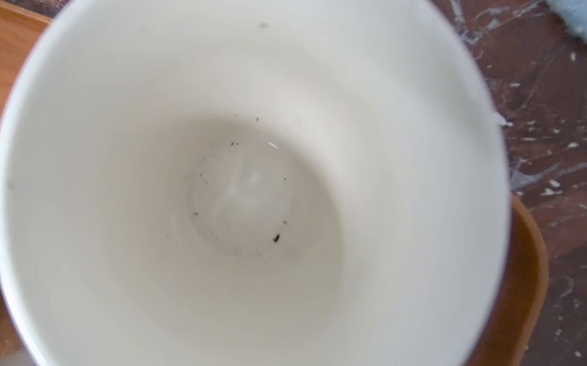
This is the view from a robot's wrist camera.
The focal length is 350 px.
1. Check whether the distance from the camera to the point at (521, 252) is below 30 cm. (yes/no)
Yes
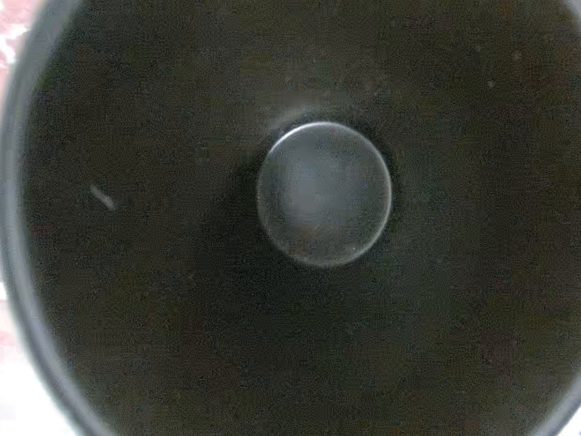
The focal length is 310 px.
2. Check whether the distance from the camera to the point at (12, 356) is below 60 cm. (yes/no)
Yes
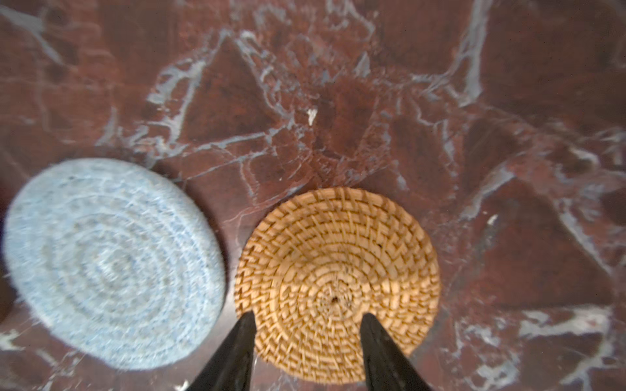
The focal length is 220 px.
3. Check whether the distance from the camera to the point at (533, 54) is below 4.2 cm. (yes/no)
No
